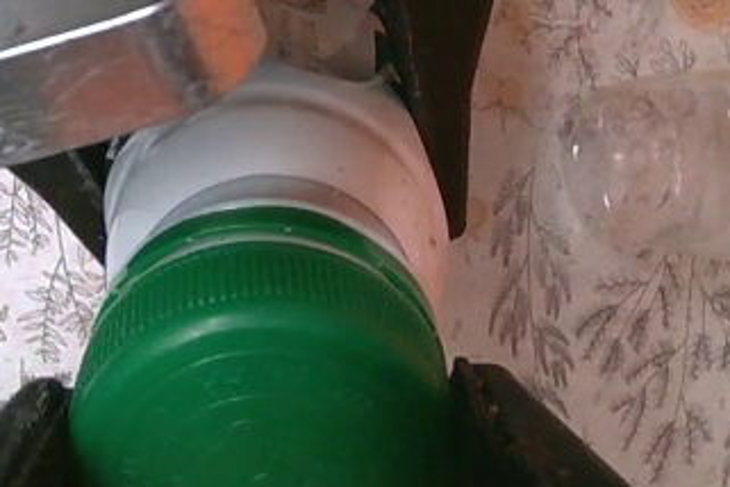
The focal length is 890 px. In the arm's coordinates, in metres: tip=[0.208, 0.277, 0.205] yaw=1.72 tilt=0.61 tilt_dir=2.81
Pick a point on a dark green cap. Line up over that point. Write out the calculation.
Dark green cap: pixel (264, 451)
Going straight down, the gripper lands at: (258, 414)
Offset right in the image ≈ -0.004 m
Offset up in the image ≈ 0.001 m
Image right, in the arm's axes = (cos(yaw), sin(yaw)) = (cos(1.72), sin(1.72)) = (-0.149, 0.989)
Image up, in the arm's axes = (-sin(yaw), cos(yaw)) = (-0.989, -0.149)
Move = offset right × image right + offset up × image up = -0.004 × (-0.149, 0.989) + 0.001 × (-0.989, -0.149) = (0.000, -0.004) m
Target = tip + move = (0.208, 0.277) + (0.000, -0.004) = (0.208, 0.273) m
Length of the move = √(0.000² + (-0.004)²) = 0.004 m
Already lined up (within 0.02 m)? 0.004 < 0.02, so yes
